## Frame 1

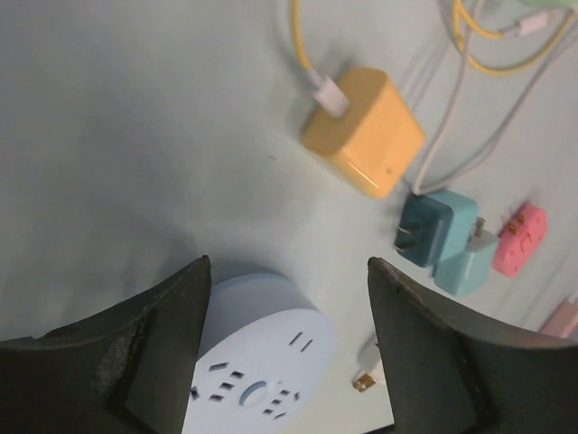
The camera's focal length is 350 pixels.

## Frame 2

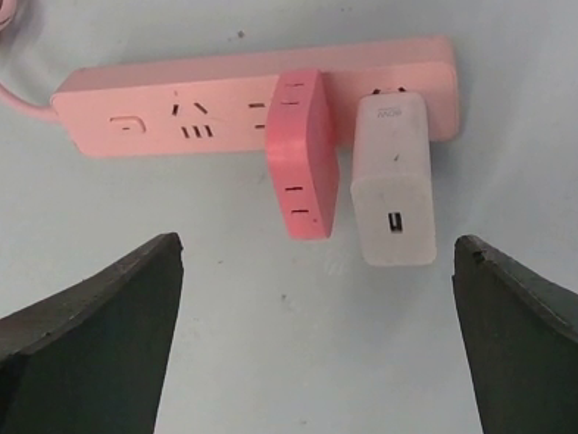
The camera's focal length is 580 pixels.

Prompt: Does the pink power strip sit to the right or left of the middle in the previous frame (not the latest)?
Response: Right

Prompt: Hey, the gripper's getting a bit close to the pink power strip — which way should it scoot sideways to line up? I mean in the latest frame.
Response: Left

